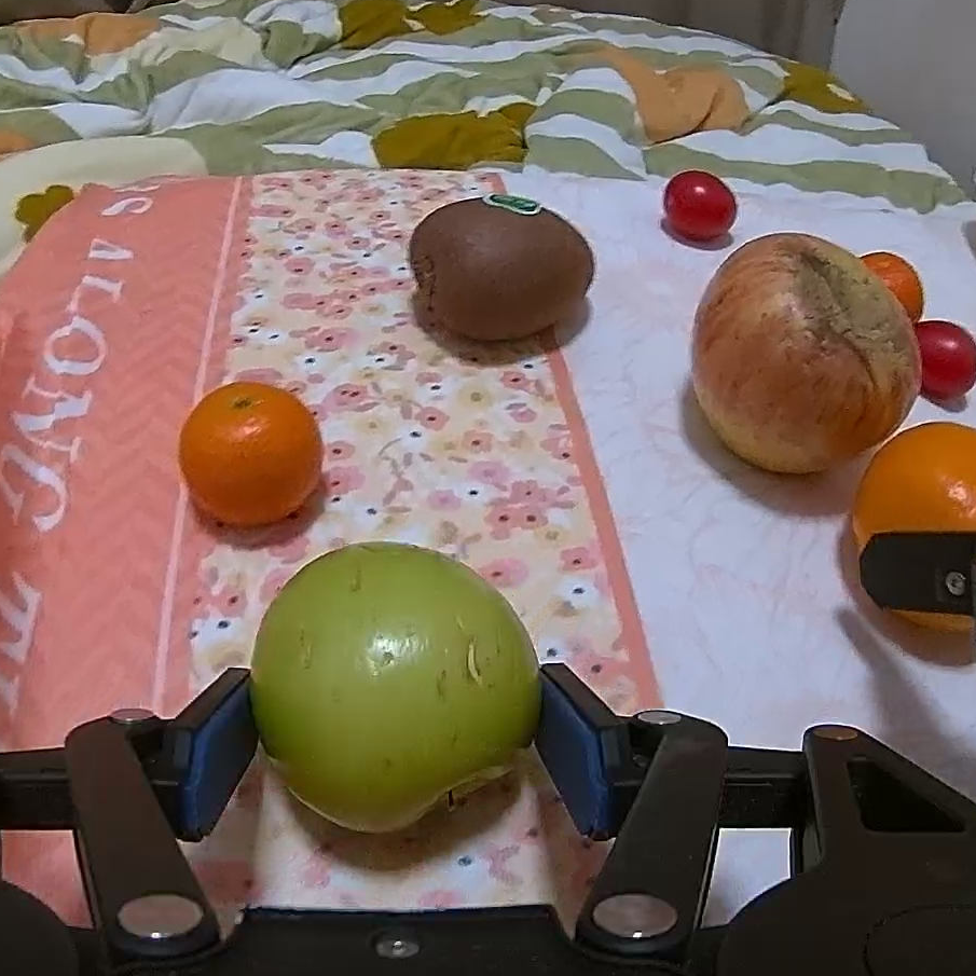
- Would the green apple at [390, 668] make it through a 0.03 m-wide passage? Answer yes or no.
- No
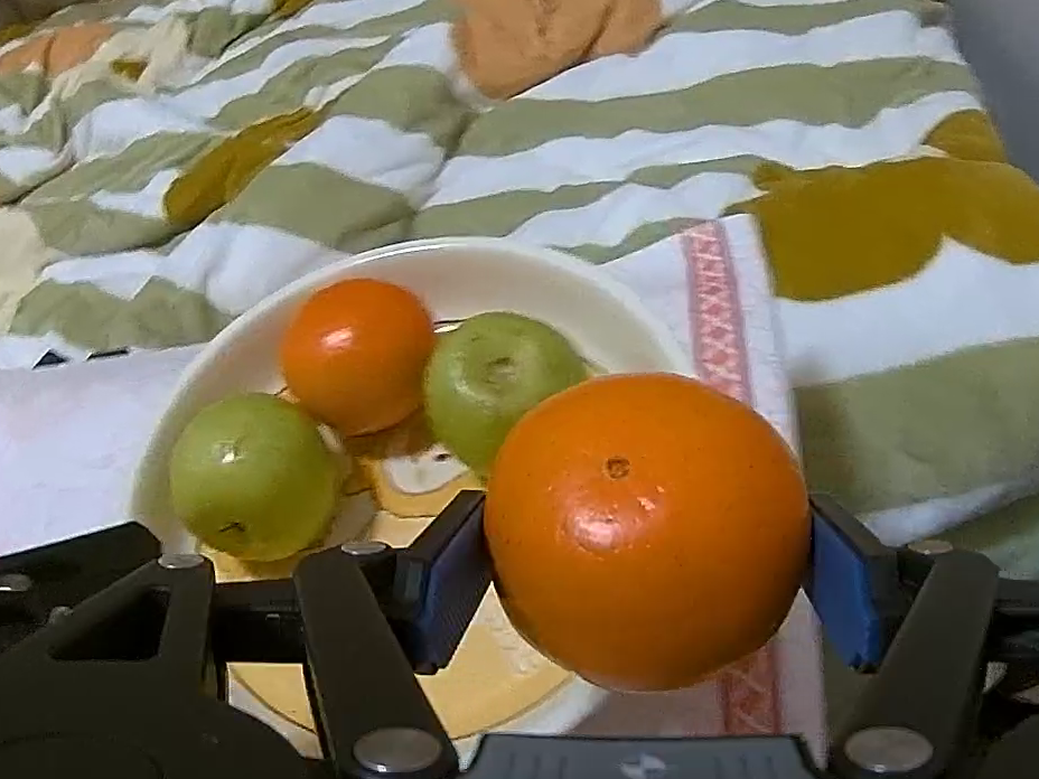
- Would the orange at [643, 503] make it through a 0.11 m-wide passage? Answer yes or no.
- Yes
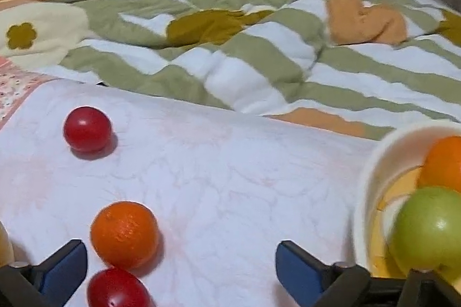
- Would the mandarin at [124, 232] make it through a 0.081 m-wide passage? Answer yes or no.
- Yes
